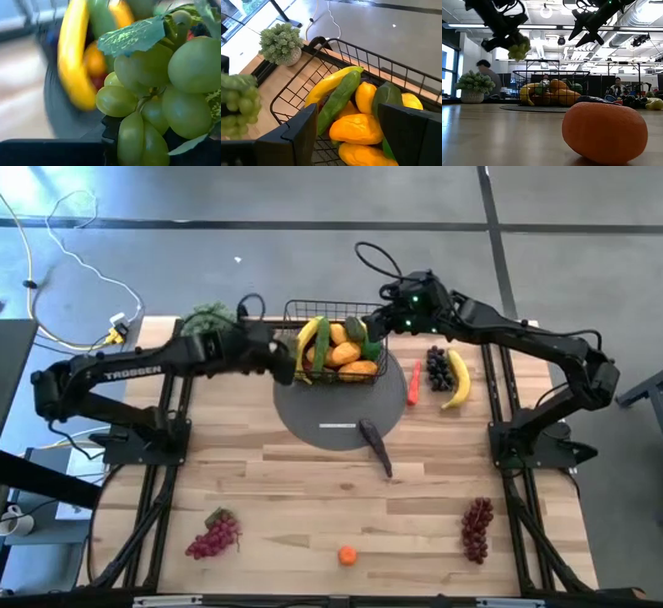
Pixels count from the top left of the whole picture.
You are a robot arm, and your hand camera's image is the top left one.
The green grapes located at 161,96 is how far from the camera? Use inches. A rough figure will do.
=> 3 in
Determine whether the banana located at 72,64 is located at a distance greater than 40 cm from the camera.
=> No
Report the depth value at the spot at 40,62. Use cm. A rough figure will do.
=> 28 cm
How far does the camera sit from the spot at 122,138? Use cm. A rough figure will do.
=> 6 cm
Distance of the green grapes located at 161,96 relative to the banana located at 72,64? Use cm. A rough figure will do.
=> 17 cm
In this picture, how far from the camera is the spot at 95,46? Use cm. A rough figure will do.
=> 26 cm
